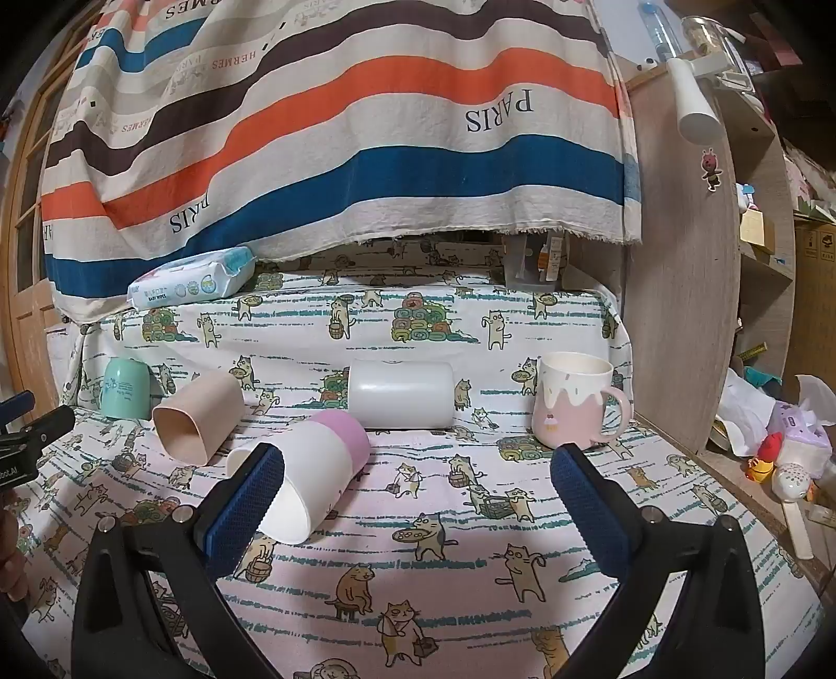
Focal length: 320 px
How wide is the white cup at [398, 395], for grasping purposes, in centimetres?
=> 7.3 centimetres
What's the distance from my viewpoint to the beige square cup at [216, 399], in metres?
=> 0.291 metres
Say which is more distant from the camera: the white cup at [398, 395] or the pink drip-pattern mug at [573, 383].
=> the white cup
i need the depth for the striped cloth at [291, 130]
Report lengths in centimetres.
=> 34.3 centimetres
